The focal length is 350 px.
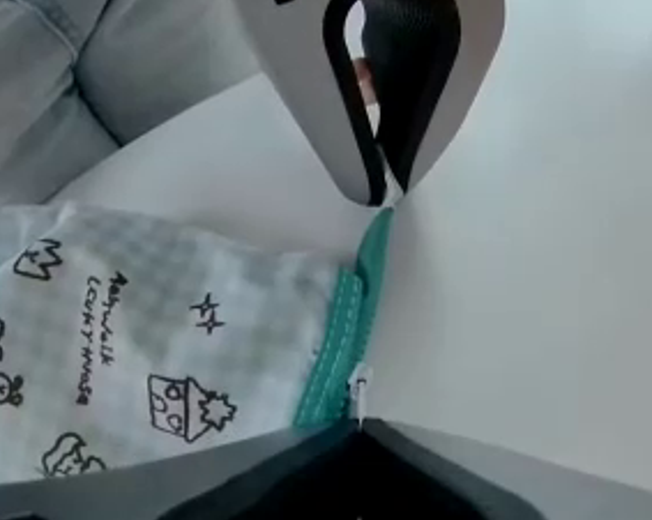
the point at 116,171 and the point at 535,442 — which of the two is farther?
the point at 116,171

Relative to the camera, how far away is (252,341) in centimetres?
11.0

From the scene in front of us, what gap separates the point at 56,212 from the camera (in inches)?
4.84

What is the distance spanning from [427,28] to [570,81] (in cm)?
16.0

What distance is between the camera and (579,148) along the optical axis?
0.161 meters

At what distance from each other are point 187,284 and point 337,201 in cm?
7.8

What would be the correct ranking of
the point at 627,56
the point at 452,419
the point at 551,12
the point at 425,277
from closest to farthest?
the point at 452,419 < the point at 425,277 < the point at 627,56 < the point at 551,12

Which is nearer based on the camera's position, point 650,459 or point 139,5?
point 650,459

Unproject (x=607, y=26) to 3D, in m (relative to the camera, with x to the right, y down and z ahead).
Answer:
(0.256, -0.218, 0.225)

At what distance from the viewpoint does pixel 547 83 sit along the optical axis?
18.9 cm

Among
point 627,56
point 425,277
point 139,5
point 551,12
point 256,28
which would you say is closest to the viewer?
point 256,28

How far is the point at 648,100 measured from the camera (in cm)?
17.5

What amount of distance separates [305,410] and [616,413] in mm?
119

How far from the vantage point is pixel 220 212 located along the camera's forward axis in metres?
0.169

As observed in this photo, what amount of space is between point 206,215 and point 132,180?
6.2 cm

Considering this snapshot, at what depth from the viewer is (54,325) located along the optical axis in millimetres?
106

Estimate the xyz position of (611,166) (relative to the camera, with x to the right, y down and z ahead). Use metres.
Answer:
(0.158, -0.052, 0.153)

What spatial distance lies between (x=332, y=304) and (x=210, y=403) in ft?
0.167

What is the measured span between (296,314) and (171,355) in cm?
4.2

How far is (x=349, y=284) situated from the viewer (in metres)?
0.119

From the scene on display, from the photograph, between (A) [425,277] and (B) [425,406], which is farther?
(A) [425,277]

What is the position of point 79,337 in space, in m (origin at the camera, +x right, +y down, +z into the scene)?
(-0.085, 0.027, 0.107)

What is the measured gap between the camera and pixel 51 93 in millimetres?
178
